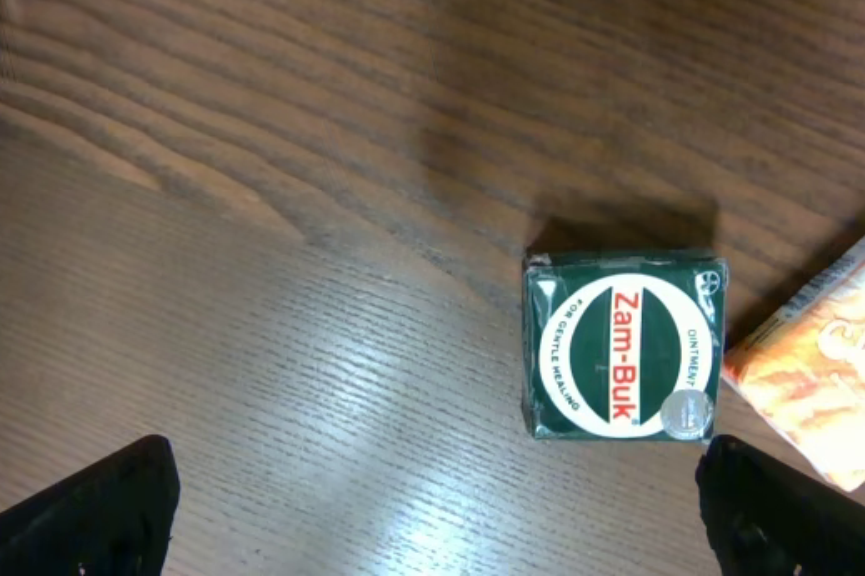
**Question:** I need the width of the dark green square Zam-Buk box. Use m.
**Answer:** 0.062 m

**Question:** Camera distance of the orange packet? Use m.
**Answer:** 0.167 m

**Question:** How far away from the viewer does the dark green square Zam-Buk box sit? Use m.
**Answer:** 0.172 m

